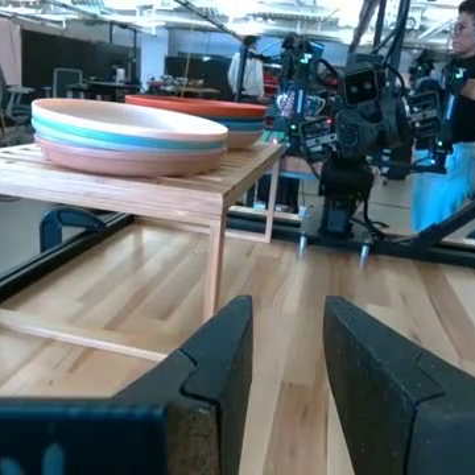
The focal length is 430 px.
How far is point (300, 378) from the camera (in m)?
0.398
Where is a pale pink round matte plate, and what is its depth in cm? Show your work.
Pixel: (127, 164)
Edges: (43, 152), (218, 166)
Size in pixels = √((218 − 43)² + (166 − 152)²) = 176 px
True size ≈ 15.6 cm
Depth = focal length × true size ÷ size in pixels = 430 × 15.6 ÷ 176 = 38.1 cm
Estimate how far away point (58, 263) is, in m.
0.578
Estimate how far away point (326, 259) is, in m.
0.700
